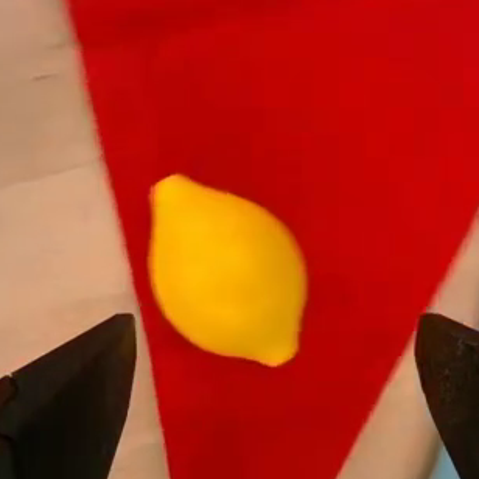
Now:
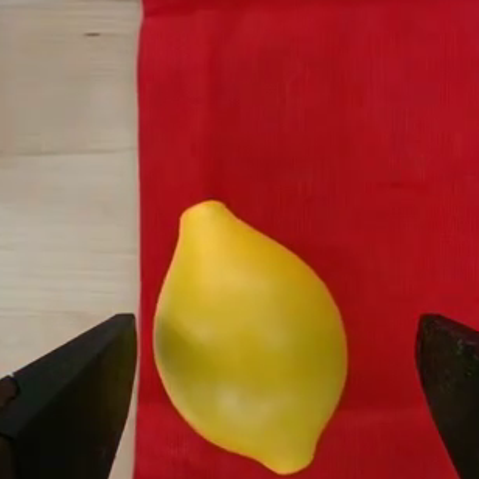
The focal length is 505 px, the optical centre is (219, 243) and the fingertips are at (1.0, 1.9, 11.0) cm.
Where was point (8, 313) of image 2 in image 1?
[19, 317]
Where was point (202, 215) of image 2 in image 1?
[170, 184]
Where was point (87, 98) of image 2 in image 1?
[45, 129]
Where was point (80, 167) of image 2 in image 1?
[52, 184]
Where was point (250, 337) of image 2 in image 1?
[226, 260]
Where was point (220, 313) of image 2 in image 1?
[199, 250]
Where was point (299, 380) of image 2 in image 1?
[272, 289]
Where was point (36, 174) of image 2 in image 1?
[15, 200]
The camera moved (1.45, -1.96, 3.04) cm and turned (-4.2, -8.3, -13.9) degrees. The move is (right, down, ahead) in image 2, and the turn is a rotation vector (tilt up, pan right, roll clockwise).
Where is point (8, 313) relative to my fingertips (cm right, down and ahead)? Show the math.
Match in image 1: (19, 317)
Lens distortion: small
Without the rotation = (19, 317) rotated by (4.2, 8.3, 13.9) degrees = (93, 238)
Parallax in x = 93 - 8 = 85 px
Pixels from centre = 93 - 219 = -126 px
Depth = (focal length * move right - pixels from centre * move ahead) / parallax = (505 * 1.45 - (-126) * 3.04) / 85 = (732.25 - (-383.04)) / 85 = 1115.29 / 85 = 13.1 cm
Right of the camera = (x - centre x) * depth / focal length = (8 - 219) * 13.1 / 505 = -5.5 cm
Down from the camera = (y - centre y) * depth / focal length = (313 - 243) * 13.1 / 505 = 1.8 cm
Offset = (right, down, depth) - fingertips = (-5.5, 1.8, 13.1) - (1.0, 1.9, 11.0) = (-6.5, -0.1, 2.1) cm
Between the fingers? no
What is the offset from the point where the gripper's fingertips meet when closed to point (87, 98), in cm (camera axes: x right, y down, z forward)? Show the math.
Match in image 1: (45, 129)
Lens distortion: small
Without the rotation = (45, 129) rotated by (4.2, 8.3, 13.9) degrees = (156, 65)
Parallax in x = 156 - 87 = 69 px
Pixels from centre = 156 - 219 = -63 px
Depth = (focal length * move right - pixels from centre * move ahead) / parallax = (505 * 1.45 - (-63) * 3.04) / 69 = (732.25 - (-191.52)) / 69 = 923.77 / 69 = 13.4 cm
Right of the camera = (x - centre x) * depth / focal length = (87 - 219) * 13.4 / 505 = -3.5 cm
Down from the camera = (y - centre y) * depth / focal length = (98 - 243) * 13.4 / 505 = -3.8 cm
Offset = (right, down, depth) - fingertips = (-3.5, -3.8, 13.4) - (1.0, 1.9, 11.0) = (-4.5, -5.7, 2.4) cm
Between the fingers? no
